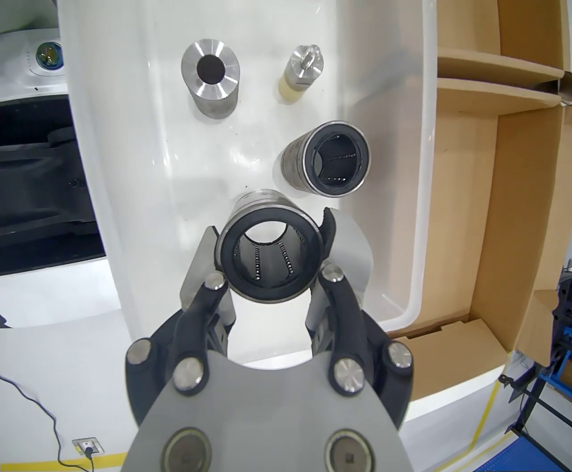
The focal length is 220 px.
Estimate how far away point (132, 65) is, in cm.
16.7
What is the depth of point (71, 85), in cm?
9.3
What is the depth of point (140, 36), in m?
0.164
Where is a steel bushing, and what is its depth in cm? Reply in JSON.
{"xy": [212, 82], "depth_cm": 14.3}
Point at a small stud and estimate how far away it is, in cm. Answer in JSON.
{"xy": [304, 68], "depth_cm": 15.1}
